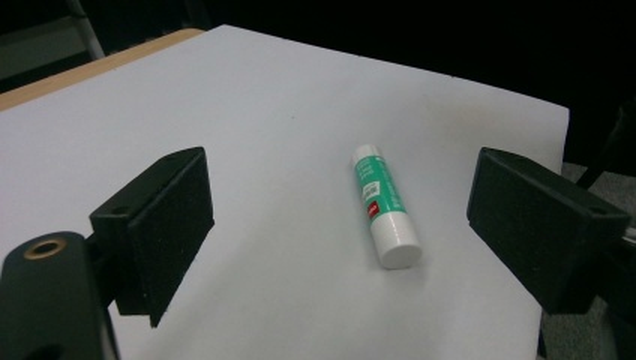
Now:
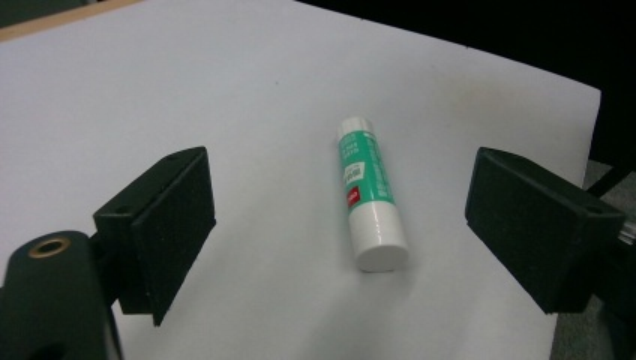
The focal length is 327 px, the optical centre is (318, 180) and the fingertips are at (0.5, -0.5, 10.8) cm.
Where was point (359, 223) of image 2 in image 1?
[380, 230]
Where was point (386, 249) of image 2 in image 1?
[404, 249]
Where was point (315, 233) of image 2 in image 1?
[343, 241]
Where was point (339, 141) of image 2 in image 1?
[355, 165]
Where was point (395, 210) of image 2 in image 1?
[407, 218]
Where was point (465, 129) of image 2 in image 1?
[458, 148]
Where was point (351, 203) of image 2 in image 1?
[372, 214]
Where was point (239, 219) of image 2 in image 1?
[277, 233]
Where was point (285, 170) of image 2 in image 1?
[311, 191]
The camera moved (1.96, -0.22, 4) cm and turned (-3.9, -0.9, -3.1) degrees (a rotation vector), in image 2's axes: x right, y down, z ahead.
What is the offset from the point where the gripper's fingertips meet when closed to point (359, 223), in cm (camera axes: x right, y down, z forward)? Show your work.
Same point in image 1: (380, 230)
Lens distortion: small
Corrected for the turn = (380, 230) rotated by (3.9, 0.9, 3.1) degrees = (383, 211)
Parallax in x = 383 − 359 = 24 px
Pixels from centre = 383 − 318 = 65 px
Depth = (focal length × move right − pixels from centre × move ahead) / parallax = (327 × 1.96 − 65 × 4) / 24 = (640.92 − 260) / 24 = 380.92 / 24 = 15.9 cm
Right of the camera = (x − centre x) × depth / focal length = (359 − 318) × 15.9 / 327 = 2.0 cm
Down from the camera = (y − centre y) × depth / focal length = (223 − 180) × 15.9 / 327 = 2.1 cm
From the fingertips = (right, down, depth) − fingertips = (2.0, 2.1, 15.9) − (0.5, -0.5, 10.8) = (1.5, 2.6, 5.1) cm
Between the fingers? no
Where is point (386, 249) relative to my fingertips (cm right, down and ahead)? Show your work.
Same point in image 1: (404, 249)
Lens distortion: small
Corrected for the turn = (404, 249) rotated by (3.9, 0.9, 3.1) degrees = (405, 231)
Parallax in x = 405 − 386 = 19 px
Pixels from centre = 405 − 318 = 87 px
Depth = (focal length × move right − pixels from centre × move ahead) / parallax = (327 × 1.96 − 87 × 4) / 19 = (640.92 − 348) / 19 = 292.92 / 19 = 15.4 cm
Right of the camera = (x − centre x) × depth / focal length = (386 − 318) × 15.4 / 327 = 3.2 cm
Down from the camera = (y − centre y) × depth / focal length = (249 − 180) × 15.4 / 327 = 3.2 cm
From the fingertips = (right, down, depth) − fingertips = (3.2, 3.2, 15.4) − (0.5, -0.5, 10.8) = (2.7, 3.7, 4.6) cm
Between the fingers? no
